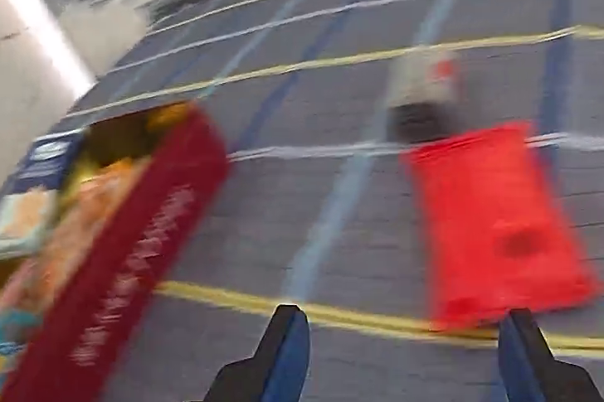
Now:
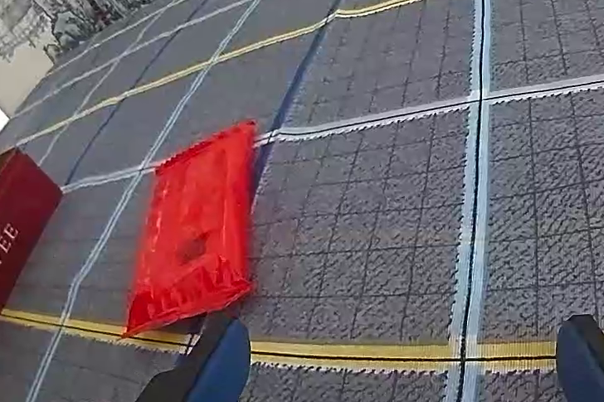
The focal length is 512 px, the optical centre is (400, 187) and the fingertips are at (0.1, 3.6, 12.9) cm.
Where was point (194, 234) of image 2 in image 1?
[510, 229]
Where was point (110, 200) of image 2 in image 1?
[320, 177]
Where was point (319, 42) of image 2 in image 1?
[560, 55]
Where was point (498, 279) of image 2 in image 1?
out of view
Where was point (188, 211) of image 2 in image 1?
[490, 205]
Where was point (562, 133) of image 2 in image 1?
out of view
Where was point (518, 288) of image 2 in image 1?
out of view
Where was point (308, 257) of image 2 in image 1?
out of view
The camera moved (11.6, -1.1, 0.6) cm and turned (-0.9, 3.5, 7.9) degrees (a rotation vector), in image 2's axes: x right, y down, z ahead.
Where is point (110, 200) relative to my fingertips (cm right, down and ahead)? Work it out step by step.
In image 1: (320, 177)
Lens distortion: too large to triangulate
Depth by eye ≈ 27.6 cm
Right of the camera ≈ -17.6 cm
Down from the camera ≈ 0.8 cm
From the fingertips = (right, down, depth) − fingertips = (-17.6, 0.8, 27.6) − (0.1, 3.6, 12.9) = (-17.7, -2.8, 14.7) cm
Would closing now pinch that exact spot? no
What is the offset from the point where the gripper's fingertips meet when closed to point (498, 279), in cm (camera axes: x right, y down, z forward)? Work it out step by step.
In image 1: out of view, so can't triangulate
Depth by eye ≈ 14.4 cm
Right of the camera = (x − centre x) × depth / focal length = (498 − 400) × 14.4 / 512 = 2.8 cm
Down from the camera = (y − centre y) × depth / focal length = (279 − 187) × 14.4 / 512 = 2.6 cm
From the fingertips = (right, down, depth) − fingertips = (2.8, 2.6, 14.4) − (0.1, 3.6, 12.9) = (2.7, -1.0, 1.5) cm
Would closing now pinch that exact spot? no
